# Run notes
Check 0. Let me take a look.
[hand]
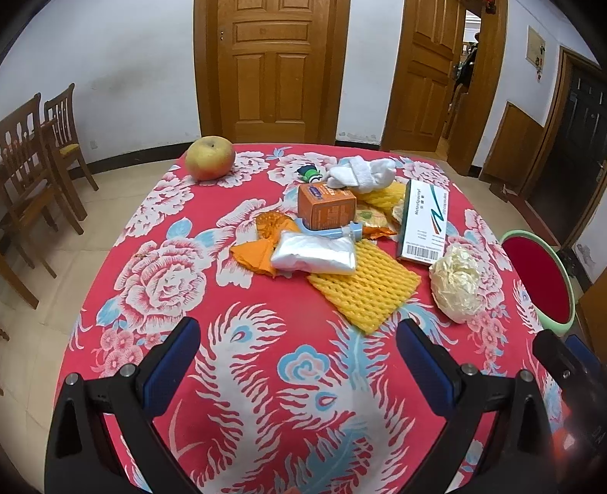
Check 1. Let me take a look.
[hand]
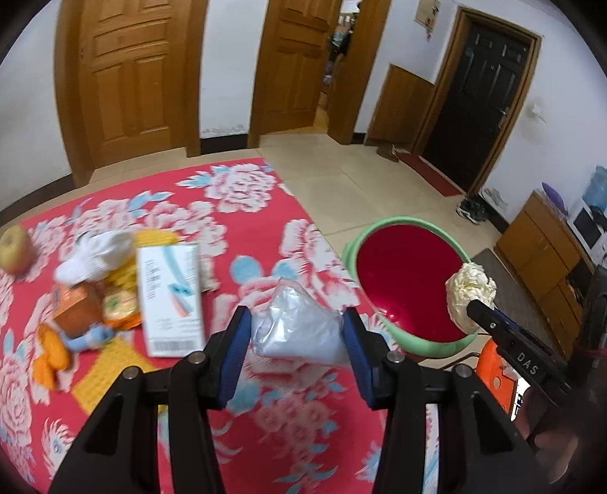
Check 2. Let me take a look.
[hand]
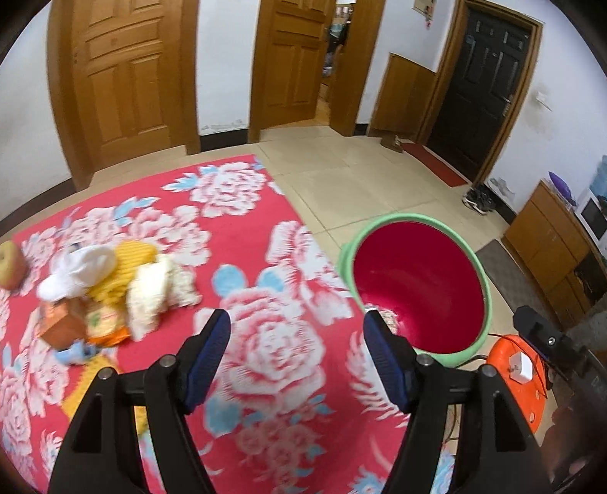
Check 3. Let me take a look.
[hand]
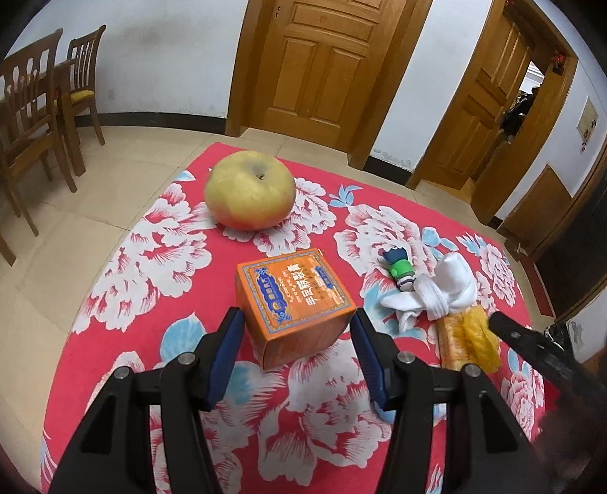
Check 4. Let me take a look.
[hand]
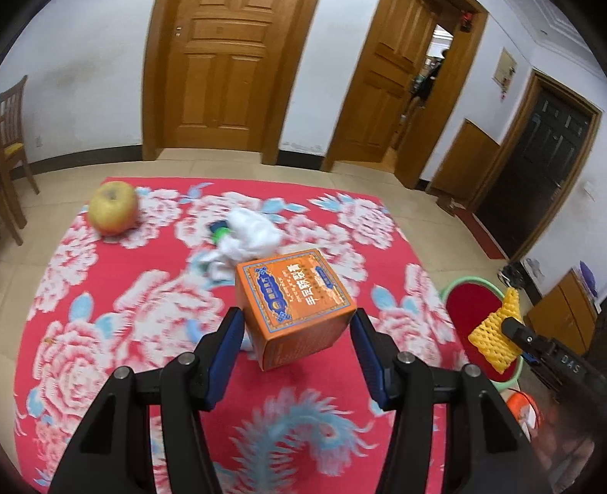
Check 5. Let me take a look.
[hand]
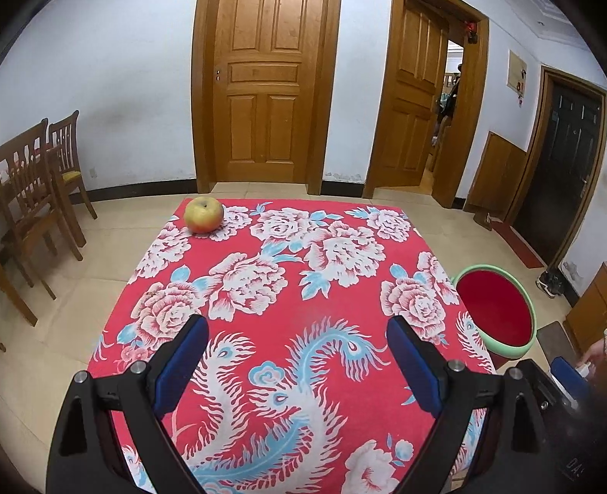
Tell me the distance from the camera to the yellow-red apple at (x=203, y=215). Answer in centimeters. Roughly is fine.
38 centimetres

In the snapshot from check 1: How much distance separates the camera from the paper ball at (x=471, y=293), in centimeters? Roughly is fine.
19 centimetres

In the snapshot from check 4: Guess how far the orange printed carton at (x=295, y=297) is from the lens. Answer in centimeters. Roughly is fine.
11 centimetres

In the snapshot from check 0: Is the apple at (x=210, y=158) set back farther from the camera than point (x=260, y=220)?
yes

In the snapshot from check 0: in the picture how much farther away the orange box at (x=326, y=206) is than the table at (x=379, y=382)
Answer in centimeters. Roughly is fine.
8 centimetres

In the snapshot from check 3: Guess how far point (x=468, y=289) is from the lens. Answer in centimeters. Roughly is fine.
16 centimetres

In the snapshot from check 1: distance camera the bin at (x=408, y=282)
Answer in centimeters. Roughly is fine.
47 centimetres

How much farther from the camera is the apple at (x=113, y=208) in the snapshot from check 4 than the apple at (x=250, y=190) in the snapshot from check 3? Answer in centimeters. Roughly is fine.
4 centimetres

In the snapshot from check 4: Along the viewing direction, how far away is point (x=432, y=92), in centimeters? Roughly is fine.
152 centimetres

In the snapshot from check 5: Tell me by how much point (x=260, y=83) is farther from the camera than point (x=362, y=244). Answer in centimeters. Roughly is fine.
101 centimetres

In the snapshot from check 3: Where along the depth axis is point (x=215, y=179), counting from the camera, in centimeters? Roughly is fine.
17 centimetres

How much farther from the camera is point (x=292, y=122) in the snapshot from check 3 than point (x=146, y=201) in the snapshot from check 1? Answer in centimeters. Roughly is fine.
125 centimetres

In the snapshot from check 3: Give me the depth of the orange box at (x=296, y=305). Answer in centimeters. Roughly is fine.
11 centimetres

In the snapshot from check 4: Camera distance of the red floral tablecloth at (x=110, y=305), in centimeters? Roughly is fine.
18 centimetres

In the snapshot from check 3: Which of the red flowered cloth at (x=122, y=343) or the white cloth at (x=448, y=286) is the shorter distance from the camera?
the red flowered cloth

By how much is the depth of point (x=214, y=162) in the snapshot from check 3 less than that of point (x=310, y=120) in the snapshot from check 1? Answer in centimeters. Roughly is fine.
188 centimetres

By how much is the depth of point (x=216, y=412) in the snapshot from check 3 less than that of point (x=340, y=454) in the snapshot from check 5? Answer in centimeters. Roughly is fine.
5 centimetres

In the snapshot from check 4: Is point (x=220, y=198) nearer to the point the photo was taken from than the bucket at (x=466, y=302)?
yes

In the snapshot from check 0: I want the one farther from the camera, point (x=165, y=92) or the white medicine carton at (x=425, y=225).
point (x=165, y=92)

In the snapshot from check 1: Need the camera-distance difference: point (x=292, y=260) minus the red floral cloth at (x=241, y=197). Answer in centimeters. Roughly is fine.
-6 centimetres

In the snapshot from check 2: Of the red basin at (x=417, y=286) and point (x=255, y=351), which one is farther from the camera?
the red basin at (x=417, y=286)

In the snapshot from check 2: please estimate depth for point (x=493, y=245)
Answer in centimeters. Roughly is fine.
126 centimetres

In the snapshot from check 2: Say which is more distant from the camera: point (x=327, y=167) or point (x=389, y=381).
point (x=327, y=167)

